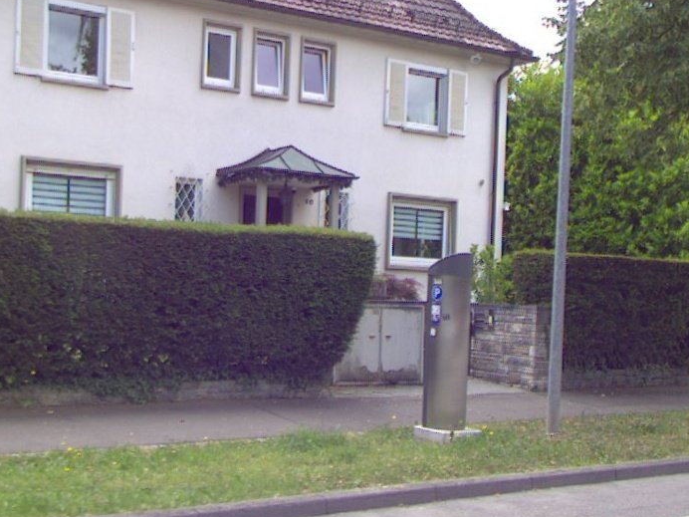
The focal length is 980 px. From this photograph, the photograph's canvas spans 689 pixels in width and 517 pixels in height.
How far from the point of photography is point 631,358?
51.3 ft

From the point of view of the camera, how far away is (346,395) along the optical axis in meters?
12.1

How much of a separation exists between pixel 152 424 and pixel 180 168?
993cm

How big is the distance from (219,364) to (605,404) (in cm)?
497

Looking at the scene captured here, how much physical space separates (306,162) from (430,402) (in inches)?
371

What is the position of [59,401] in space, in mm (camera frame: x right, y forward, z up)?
(-3155, 10577, -1514)

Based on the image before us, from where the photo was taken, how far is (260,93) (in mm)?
19915

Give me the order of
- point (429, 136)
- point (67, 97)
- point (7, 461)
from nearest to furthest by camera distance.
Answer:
point (7, 461) → point (67, 97) → point (429, 136)

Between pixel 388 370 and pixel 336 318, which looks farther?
pixel 388 370

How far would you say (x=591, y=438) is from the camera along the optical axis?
361 inches

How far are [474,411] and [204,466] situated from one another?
4.69 meters

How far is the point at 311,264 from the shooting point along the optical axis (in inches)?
468

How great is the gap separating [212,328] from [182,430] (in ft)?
7.02

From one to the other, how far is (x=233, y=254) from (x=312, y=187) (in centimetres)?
940

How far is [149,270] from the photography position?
35.6 ft

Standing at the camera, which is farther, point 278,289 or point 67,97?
point 67,97

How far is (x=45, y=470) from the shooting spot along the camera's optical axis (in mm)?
7400

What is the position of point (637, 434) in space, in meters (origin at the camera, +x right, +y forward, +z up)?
(3.00, 10.28, -1.74)

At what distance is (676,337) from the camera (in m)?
16.4

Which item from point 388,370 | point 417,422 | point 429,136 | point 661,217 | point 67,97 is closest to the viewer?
point 417,422

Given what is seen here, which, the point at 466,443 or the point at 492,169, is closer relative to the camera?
the point at 466,443

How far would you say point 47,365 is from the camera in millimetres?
10527

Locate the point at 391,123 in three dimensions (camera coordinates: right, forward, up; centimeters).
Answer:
(100, 2164, 283)
